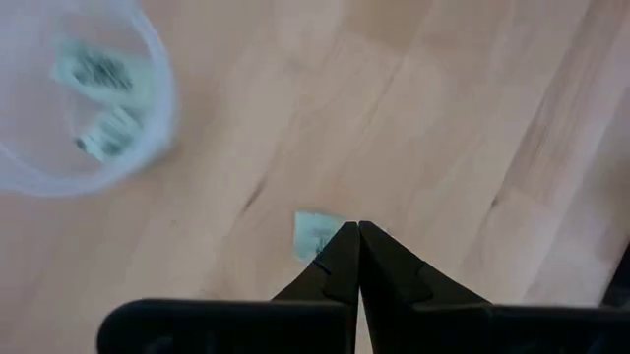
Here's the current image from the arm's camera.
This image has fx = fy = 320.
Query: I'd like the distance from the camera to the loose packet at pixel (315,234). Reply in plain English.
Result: About 205 mm.
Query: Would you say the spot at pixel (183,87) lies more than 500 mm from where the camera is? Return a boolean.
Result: false
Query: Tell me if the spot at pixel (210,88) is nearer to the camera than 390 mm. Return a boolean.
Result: true
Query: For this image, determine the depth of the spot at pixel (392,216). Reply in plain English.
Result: It's about 208 mm away.
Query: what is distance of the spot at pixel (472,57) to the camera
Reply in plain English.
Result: Close to 215 mm.
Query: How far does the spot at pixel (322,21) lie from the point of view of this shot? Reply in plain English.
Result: The spot at pixel (322,21) sits about 210 mm away.
